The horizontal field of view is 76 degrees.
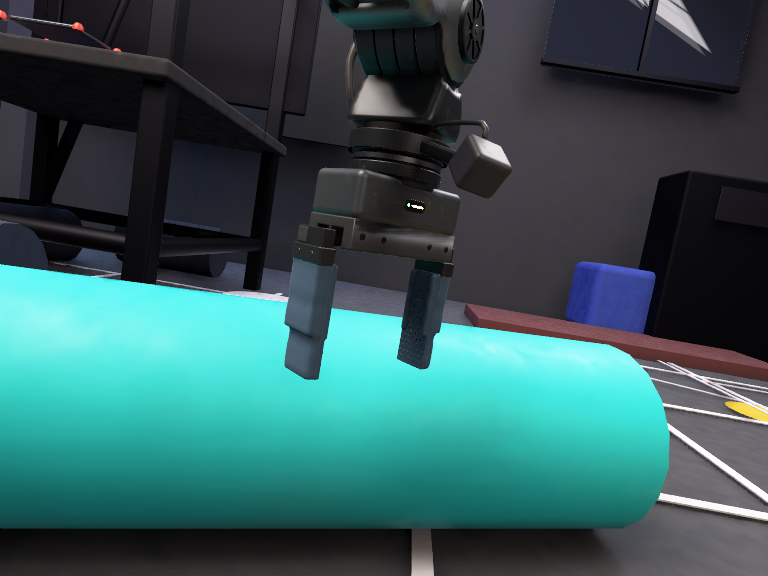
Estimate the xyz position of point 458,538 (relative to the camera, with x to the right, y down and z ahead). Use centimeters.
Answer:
(9.5, 31.9, 62.1)

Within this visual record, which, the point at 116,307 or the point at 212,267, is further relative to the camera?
the point at 212,267

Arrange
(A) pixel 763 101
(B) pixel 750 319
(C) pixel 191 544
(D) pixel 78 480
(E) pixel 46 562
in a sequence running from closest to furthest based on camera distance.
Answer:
1. (D) pixel 78 480
2. (E) pixel 46 562
3. (C) pixel 191 544
4. (B) pixel 750 319
5. (A) pixel 763 101

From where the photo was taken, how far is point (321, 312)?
30.2 cm

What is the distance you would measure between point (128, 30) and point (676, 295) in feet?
10.22

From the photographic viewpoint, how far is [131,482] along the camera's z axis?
434 millimetres

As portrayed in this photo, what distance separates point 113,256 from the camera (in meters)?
2.72

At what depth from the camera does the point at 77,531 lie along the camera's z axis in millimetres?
517

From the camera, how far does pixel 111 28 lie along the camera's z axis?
227.2 centimetres

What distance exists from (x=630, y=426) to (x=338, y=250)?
2.93 m

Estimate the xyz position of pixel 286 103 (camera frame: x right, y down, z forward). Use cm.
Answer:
(-45.4, -85.9, 227.4)

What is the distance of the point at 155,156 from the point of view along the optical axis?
1285 millimetres

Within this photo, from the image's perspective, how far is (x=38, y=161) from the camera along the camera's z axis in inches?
92.32

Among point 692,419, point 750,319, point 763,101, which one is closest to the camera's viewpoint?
point 692,419

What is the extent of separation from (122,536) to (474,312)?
2091 mm

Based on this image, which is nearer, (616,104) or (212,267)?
(212,267)

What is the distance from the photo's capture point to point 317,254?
0.960 feet

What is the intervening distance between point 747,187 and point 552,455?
2.84 metres

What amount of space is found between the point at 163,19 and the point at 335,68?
6.789ft

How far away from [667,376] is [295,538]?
1.87m

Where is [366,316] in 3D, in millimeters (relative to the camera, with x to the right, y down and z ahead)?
(-21, 35, 594)

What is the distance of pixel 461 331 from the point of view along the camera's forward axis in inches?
24.25

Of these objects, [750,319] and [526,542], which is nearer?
[526,542]
